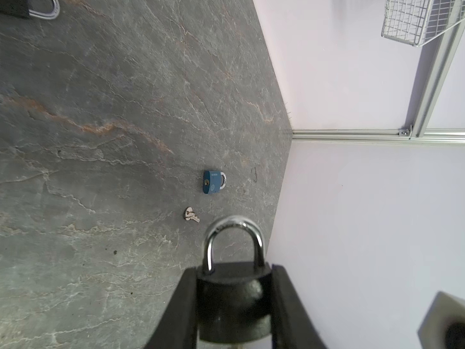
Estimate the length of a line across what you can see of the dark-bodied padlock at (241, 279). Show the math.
Real size: about 2.9 cm
Opposite edges: (196, 279), (270, 279)
Apparent size = 270 - 196 = 74 px
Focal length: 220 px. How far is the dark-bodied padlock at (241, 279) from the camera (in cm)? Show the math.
Distance from the camera = focal length * real size / apparent size = 220 * 2.9 / 74 = 8.6 cm
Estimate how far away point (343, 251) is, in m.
0.649
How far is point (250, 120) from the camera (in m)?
0.527
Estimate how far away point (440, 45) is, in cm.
46.6
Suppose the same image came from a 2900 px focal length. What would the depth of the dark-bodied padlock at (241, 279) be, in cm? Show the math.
Distance from the camera = focal length * real size / apparent size = 2900 * 2.9 / 74 = 113.6 cm
